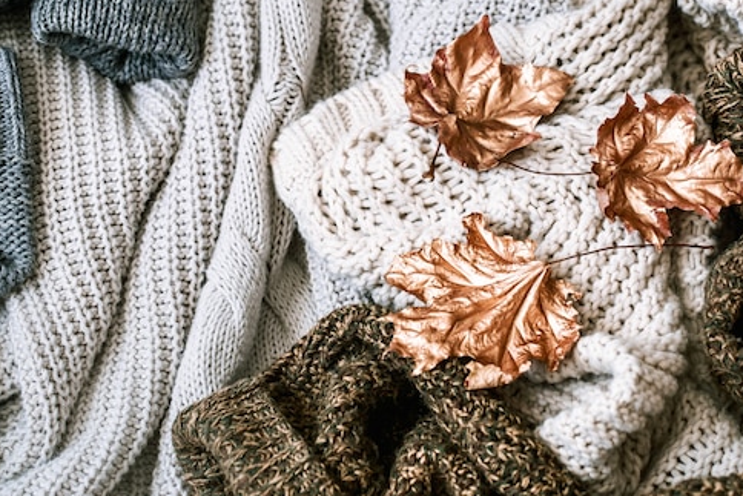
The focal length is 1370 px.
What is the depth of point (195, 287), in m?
0.777
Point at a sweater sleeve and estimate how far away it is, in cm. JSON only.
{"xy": [131, 0], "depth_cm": 76.9}
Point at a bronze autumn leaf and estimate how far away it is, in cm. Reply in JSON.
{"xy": [482, 306], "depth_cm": 70.9}
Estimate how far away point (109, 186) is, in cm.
77.6
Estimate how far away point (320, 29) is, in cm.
83.0
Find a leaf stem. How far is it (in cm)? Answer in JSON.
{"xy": [628, 248], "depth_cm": 73.3}
